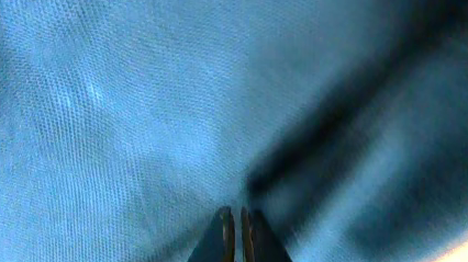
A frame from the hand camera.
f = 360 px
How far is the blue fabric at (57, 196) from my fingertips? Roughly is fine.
It's 7 centimeters.
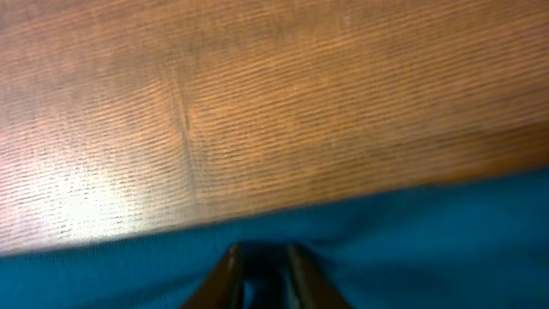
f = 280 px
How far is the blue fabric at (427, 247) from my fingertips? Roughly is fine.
It's 6 centimeters.
